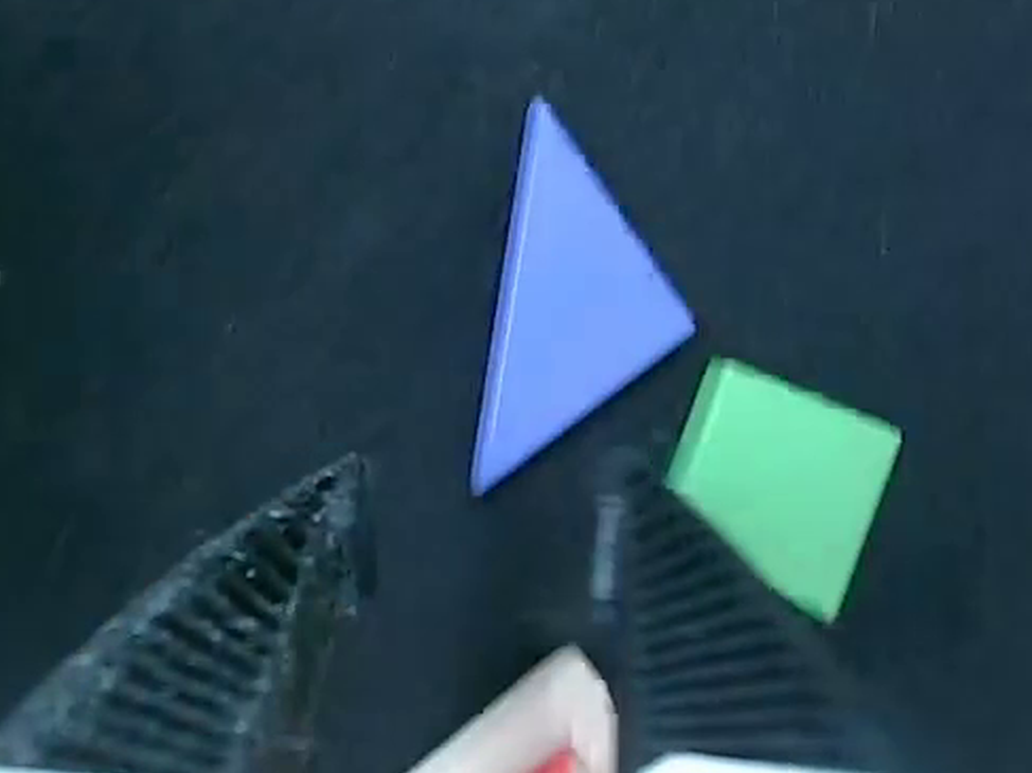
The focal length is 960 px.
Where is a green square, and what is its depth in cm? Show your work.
Location: (789, 481)
Opposite edges: (677, 449), (870, 527)
Size in pixels = √((870 − 677)² + (527 − 449)²) = 208 px
Physical size ≈ 4.0 cm
Distance from the camera = focal length × physical size ÷ size in pixels = 960 × 4.0 ÷ 208 = 18.5 cm
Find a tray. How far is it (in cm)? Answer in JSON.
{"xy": [513, 735], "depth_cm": 17.5}
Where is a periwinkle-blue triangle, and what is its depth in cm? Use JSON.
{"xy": [577, 312], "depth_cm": 17.7}
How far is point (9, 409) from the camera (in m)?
0.168
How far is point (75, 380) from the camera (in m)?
0.169
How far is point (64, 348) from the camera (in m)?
0.169
